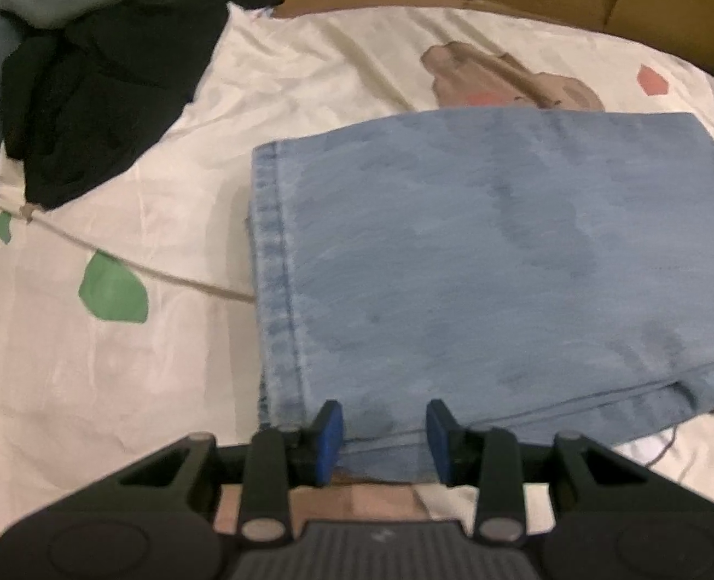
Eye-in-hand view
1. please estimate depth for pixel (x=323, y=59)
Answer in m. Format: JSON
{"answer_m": 0.393}
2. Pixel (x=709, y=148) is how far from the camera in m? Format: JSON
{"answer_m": 0.308}
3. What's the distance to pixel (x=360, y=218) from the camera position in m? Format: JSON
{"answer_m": 0.246}
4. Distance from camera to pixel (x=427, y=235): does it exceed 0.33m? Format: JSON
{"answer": false}
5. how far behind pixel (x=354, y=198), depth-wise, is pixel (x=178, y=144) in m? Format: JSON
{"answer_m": 0.083}
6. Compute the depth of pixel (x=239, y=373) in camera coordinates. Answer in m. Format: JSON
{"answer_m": 0.265}
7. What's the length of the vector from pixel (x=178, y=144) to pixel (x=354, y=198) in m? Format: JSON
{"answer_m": 0.198}
